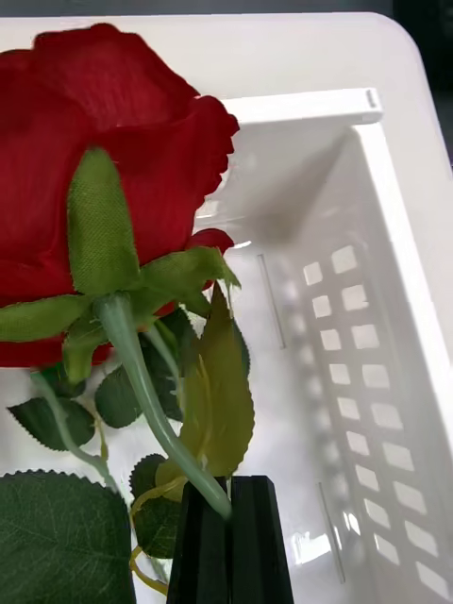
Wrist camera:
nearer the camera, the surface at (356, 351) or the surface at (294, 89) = the surface at (356, 351)
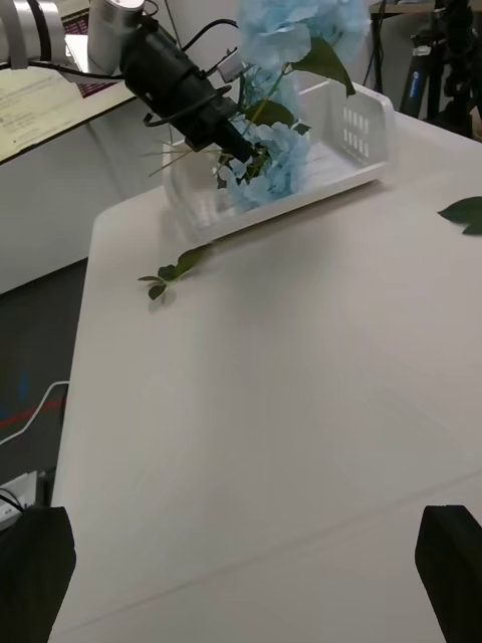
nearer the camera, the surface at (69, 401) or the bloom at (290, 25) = the bloom at (290, 25)
